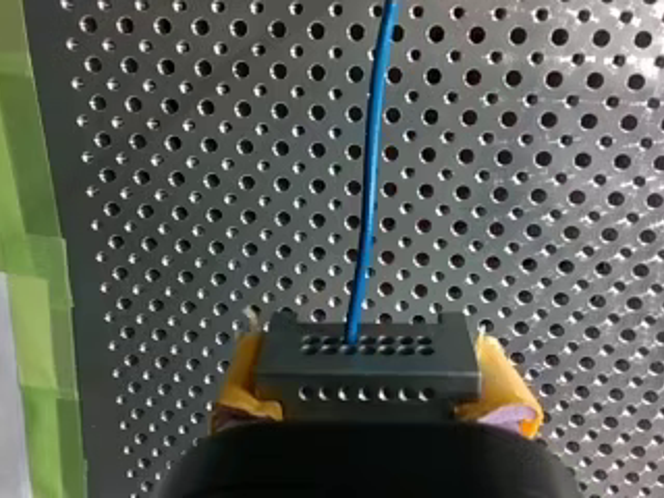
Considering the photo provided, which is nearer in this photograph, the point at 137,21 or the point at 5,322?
the point at 137,21

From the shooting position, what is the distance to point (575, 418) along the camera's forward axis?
38.3 centimetres

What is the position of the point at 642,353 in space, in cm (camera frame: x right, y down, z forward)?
(18.2, 6.1, 35.9)

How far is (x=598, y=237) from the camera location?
1.106 ft

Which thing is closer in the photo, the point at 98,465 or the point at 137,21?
the point at 137,21

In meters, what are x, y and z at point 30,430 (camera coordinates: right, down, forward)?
(-0.206, 0.124, 0.435)

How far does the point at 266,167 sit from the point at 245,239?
4.4 cm

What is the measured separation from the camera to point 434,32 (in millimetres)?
318

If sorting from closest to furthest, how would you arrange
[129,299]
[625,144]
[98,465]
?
[625,144] < [129,299] < [98,465]

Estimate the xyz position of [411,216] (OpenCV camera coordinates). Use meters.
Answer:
(0.045, -0.018, 0.347)

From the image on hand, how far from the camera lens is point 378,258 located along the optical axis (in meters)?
0.358

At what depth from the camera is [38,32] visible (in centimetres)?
34.1

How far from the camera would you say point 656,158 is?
1.047 ft

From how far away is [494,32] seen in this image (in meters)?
0.310

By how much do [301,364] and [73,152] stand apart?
0.292 meters

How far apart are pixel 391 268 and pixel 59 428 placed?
0.255 meters

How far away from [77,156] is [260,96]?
0.112 metres

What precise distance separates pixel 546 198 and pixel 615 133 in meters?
0.046

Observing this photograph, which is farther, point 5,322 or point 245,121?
point 5,322

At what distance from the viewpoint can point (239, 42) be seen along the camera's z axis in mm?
328

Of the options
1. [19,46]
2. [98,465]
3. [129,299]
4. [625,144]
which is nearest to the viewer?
[625,144]

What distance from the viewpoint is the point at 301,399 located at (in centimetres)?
11.6

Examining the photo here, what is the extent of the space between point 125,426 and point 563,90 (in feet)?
1.125
